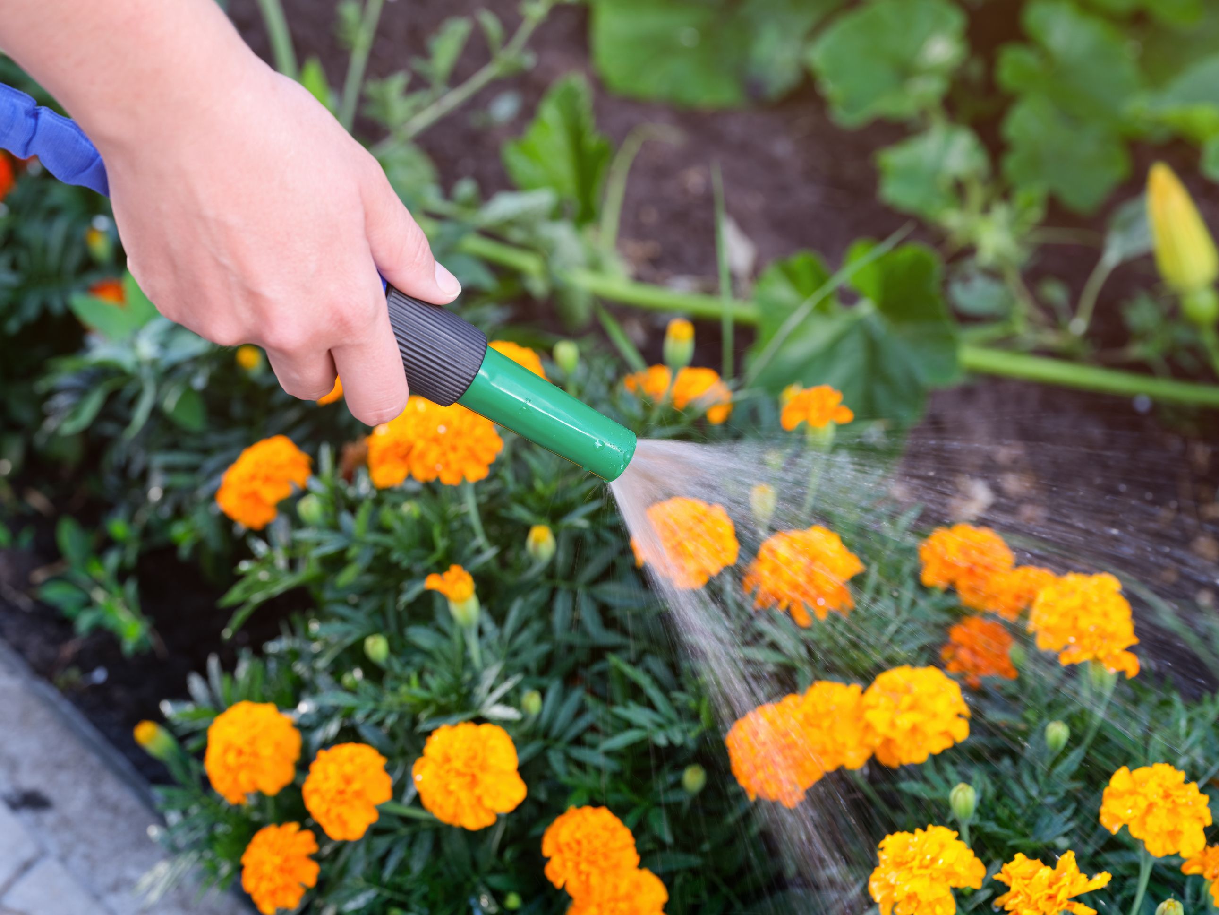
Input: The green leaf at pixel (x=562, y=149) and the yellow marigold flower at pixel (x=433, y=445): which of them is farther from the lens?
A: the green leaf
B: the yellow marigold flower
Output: A
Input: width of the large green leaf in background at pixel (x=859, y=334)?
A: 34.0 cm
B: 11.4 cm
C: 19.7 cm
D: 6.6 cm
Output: B
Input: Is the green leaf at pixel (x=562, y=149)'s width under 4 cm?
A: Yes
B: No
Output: B
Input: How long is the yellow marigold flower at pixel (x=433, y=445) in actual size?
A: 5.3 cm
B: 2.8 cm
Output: A
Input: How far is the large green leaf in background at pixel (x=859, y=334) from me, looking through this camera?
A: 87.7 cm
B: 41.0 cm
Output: A
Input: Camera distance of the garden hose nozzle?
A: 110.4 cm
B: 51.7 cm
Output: B
